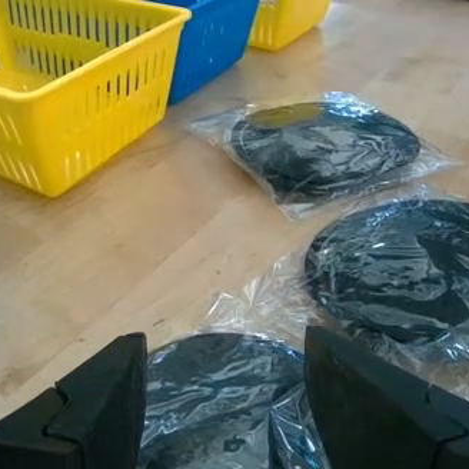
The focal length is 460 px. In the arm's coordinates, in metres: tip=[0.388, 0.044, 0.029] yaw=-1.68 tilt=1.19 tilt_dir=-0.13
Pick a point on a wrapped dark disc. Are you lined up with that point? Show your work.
Wrapped dark disc: at (218, 408)
Where the gripper would land if lowered straight down: (211, 410)
Offset right in the image ≈ 0.002 m
Offset up in the image ≈ 0.001 m
Image right, in the arm's axes = (cos(yaw), sin(yaw)) = (cos(-1.68), sin(-1.68)) = (-0.109, -0.994)
Image up, in the arm's axes = (-sin(yaw), cos(yaw)) = (0.994, -0.109)
Move = offset right × image right + offset up × image up = 0.002 × (-0.109, -0.994) + 0.001 × (0.994, -0.109) = (0.001, -0.002) m
Goal = tip + move = (0.388, 0.044) + (0.001, -0.002) = (0.389, 0.042) m
Length of the move = √(0.001² + (-0.002)²) = 0.002 m
Lined up (within 0.02 m)? 0.002 < 0.02, so yes
